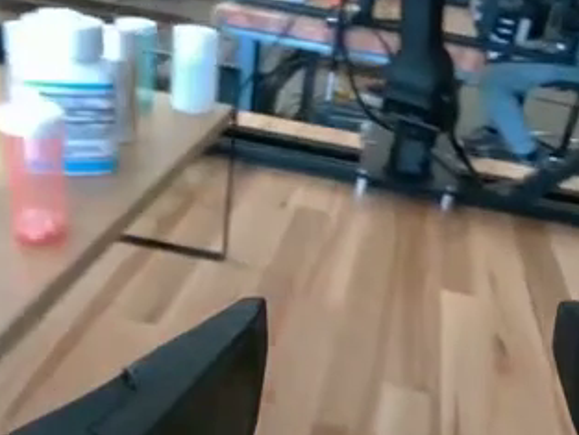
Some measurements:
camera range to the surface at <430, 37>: 65 cm
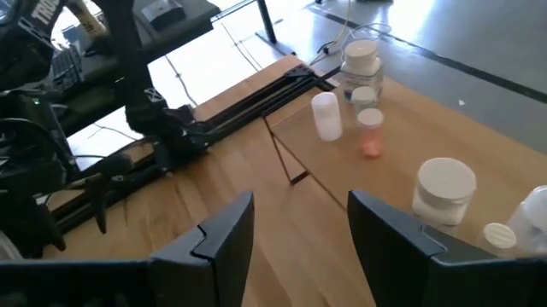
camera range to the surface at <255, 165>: 59 cm
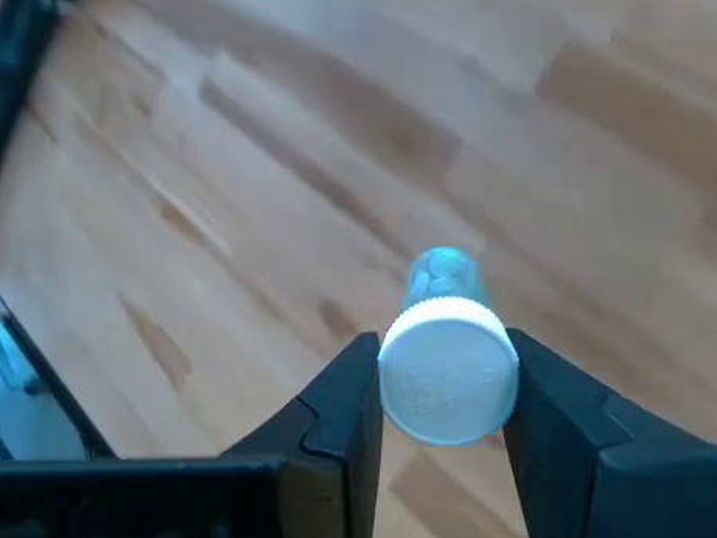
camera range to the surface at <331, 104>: 37 cm
